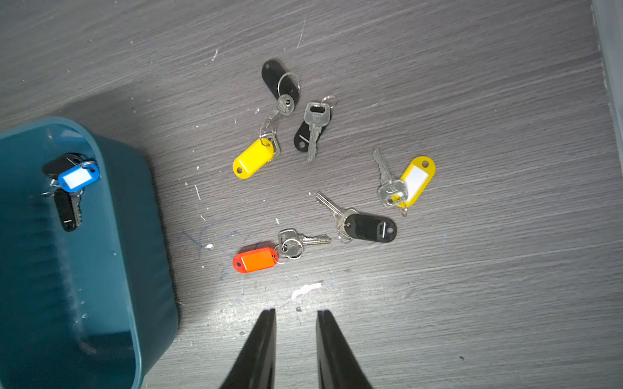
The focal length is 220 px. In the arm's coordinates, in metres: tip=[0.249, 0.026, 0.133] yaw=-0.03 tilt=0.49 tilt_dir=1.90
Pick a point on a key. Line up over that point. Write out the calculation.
Key: pixel (392, 189)
Spot straight below the gripper: (327, 247)
Gap right in the image ≈ 0.061 m
Gap up in the image ≈ 0.056 m
Image right, in the arm's axes = (cos(yaw), sin(yaw)) = (cos(-0.03), sin(-0.03)) = (1.000, -0.030)
Image up, in the arm's axes = (-sin(yaw), cos(yaw)) = (0.030, 1.000)
Move = gap right * image right + gap up * image up = 0.061 * (1.000, -0.030) + 0.056 * (0.030, 1.000) = (0.063, 0.054) m
Goal = tip + move = (0.249, 0.026) + (0.063, 0.054) = (0.312, 0.080) m
Distance to move = sqrt(0.063^2 + 0.054^2) = 0.083 m
Already lined up (within 0.02 m)? 0.083 >= 0.02, so no
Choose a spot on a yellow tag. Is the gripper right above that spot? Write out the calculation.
Yellow tag: pixel (258, 153)
Spot straight below the gripper: (327, 247)
Gap right in the image ≈ -0.070 m
Gap up in the image ≈ 0.089 m
Image right, in the arm's axes = (cos(yaw), sin(yaw)) = (cos(-0.03), sin(-0.03)) = (1.000, -0.030)
Image up, in the arm's axes = (-sin(yaw), cos(yaw)) = (0.030, 1.000)
Move = gap right * image right + gap up * image up = -0.070 * (1.000, -0.030) + 0.089 * (0.030, 1.000) = (-0.067, 0.091) m
Goal = tip + move = (0.249, 0.026) + (-0.067, 0.091) = (0.182, 0.117) m
Distance to move = sqrt((-0.067)^2 + 0.091^2) = 0.113 m
Lined up (within 0.02 m)? 0.113 >= 0.02, so no
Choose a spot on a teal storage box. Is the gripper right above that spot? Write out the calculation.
Teal storage box: pixel (89, 311)
Spot straight below the gripper: (327, 247)
Gap right in the image ≈ -0.283 m
Gap up in the image ≈ -0.084 m
Image right, in the arm's axes = (cos(yaw), sin(yaw)) = (cos(-0.03), sin(-0.03)) = (1.000, -0.030)
Image up, in the arm's axes = (-sin(yaw), cos(yaw)) = (0.030, 1.000)
Move = gap right * image right + gap up * image up = -0.283 * (1.000, -0.030) + (-0.084) * (0.030, 1.000) = (-0.286, -0.076) m
Goal = tip + move = (0.249, 0.026) + (-0.286, -0.076) = (-0.037, -0.050) m
Distance to move = sqrt((-0.286)^2 + (-0.076)^2) = 0.296 m
Lined up (within 0.02 m)? 0.296 >= 0.02, so no
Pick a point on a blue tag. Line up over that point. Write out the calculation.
Blue tag: pixel (83, 174)
Spot straight below the gripper: (327, 247)
Gap right in the image ≈ -0.266 m
Gap up in the image ≈ 0.068 m
Image right, in the arm's axes = (cos(yaw), sin(yaw)) = (cos(-0.03), sin(-0.03)) = (1.000, -0.030)
Image up, in the arm's axes = (-sin(yaw), cos(yaw)) = (0.030, 1.000)
Move = gap right * image right + gap up * image up = -0.266 * (1.000, -0.030) + 0.068 * (0.030, 1.000) = (-0.264, 0.076) m
Goal = tip + move = (0.249, 0.026) + (-0.264, 0.076) = (-0.015, 0.102) m
Distance to move = sqrt((-0.264)^2 + 0.076^2) = 0.275 m
Already lined up (within 0.02 m)? 0.275 >= 0.02, so no
